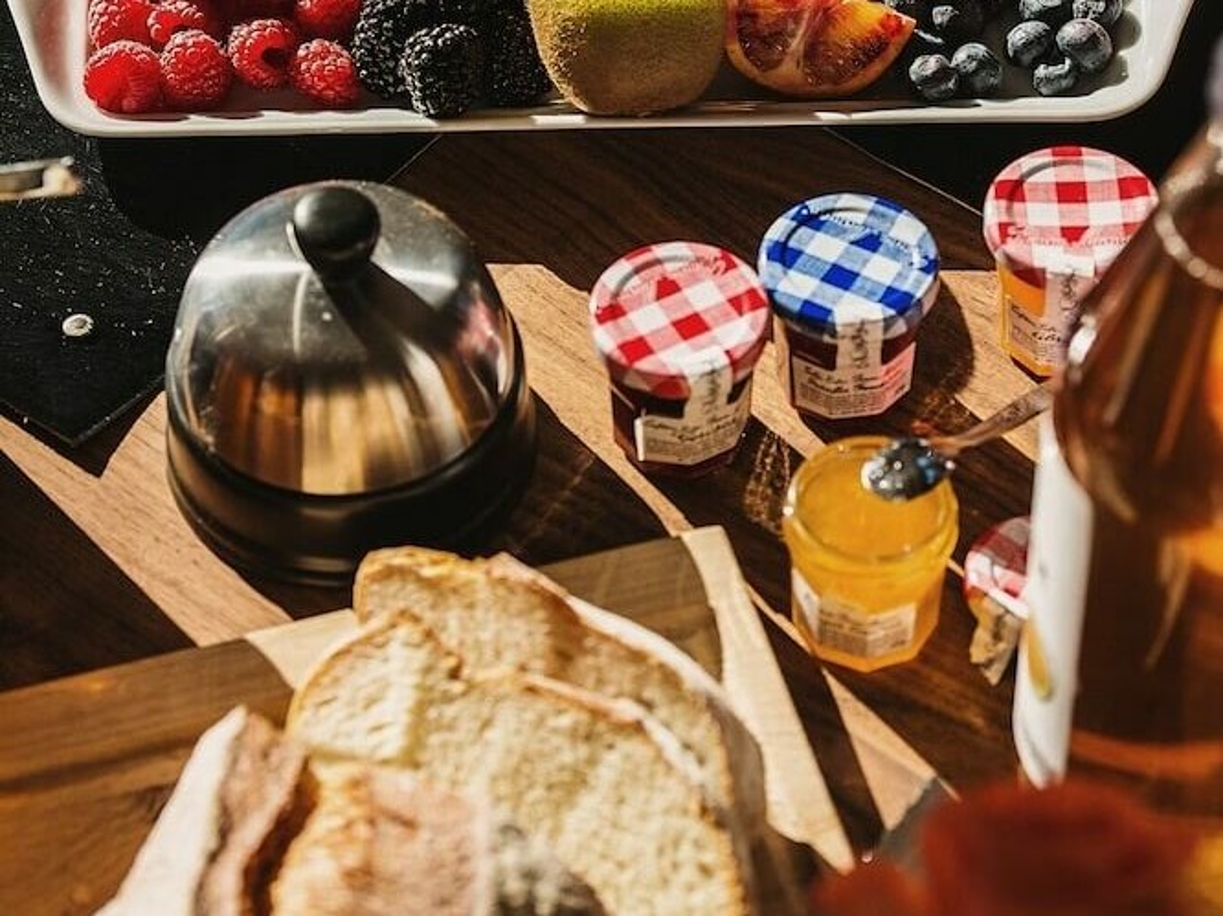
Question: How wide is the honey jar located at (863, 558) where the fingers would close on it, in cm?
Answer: 3.8 centimetres.

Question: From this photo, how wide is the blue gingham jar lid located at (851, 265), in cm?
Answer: 4.4 centimetres.

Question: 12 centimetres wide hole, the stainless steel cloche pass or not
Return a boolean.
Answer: True

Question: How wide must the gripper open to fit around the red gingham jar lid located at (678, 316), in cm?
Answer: 4.3 centimetres.

